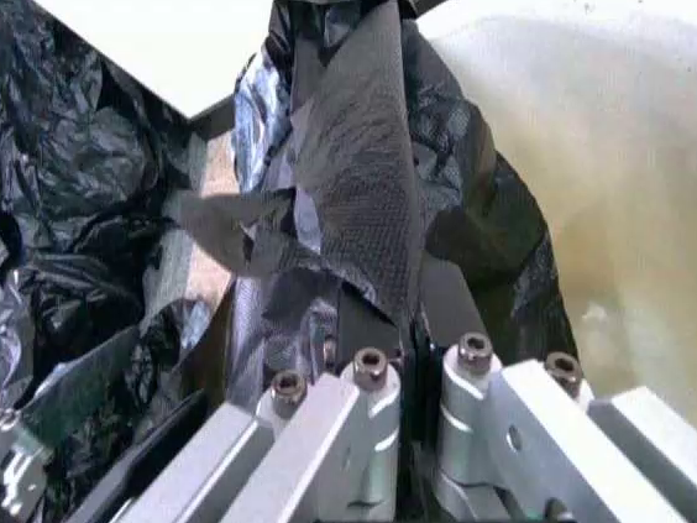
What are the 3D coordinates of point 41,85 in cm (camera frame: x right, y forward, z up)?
(-50.3, 64.1, 21.5)

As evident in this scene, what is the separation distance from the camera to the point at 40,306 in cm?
65.2

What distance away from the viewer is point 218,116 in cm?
75.5

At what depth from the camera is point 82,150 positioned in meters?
0.660

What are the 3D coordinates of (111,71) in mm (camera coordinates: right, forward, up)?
(-403, 668, 243)

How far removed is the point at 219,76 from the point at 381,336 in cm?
65.6

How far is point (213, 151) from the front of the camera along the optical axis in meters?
0.779

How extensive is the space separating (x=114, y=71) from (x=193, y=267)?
0.927 ft

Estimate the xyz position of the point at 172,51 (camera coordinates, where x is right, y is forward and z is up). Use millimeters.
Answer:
(-280, 627, 250)

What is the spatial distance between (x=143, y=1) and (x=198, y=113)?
0.212m

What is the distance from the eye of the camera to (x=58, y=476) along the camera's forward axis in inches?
23.42

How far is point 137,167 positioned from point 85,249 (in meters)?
0.138

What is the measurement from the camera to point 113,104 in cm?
67.5

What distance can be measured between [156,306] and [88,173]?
20.9cm

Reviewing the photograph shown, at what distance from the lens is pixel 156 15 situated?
571mm

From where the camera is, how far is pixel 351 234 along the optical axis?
4.81 inches

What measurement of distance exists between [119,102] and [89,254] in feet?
0.671

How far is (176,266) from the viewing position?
756 millimetres
